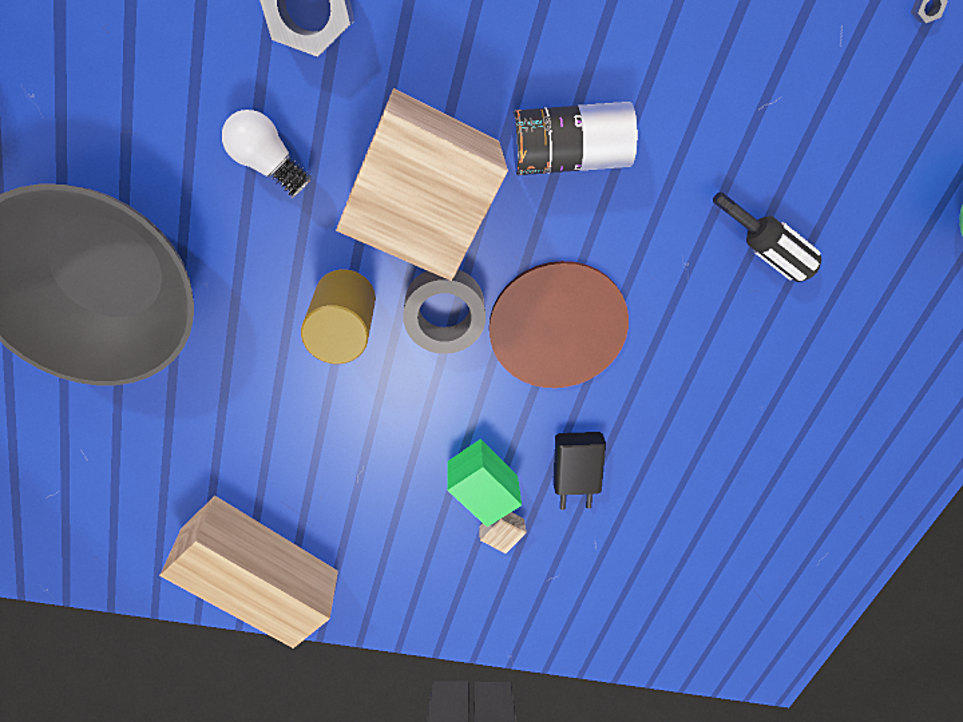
Input: I need to point straight at the nut located at <302, 36>. How much left/right, how much up/down (mm)? Just the number. Use signs: + is right and down.
Output: (-84, -82)
Input: I need the approach-axis distance from the fingertips to the bulb located at <262, 149>. Answer in mm. Just the number.
Output: 285
Input: To get my fingers lined up with the cylinder located at <339, 317>, which way and how far do I move sideways (mm)? Just the number. Positive means right.
Output: -74
Input: How far to the left or right of where the gripper is pointing is the block located at <423, 186> (mm)? Just the number. Positive means right.
Output: -26
Input: Robot, is the battery located at <574, 138> under 130 millimetres from your finger tips? Return a boolean.
Output: False
